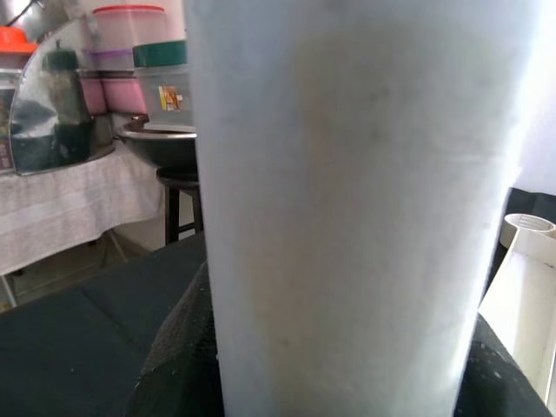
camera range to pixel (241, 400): 2.4in
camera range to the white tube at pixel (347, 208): 2.0in
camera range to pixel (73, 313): 13.9in
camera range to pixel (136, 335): 12.6in
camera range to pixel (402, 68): 1.8in
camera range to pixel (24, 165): 31.6in
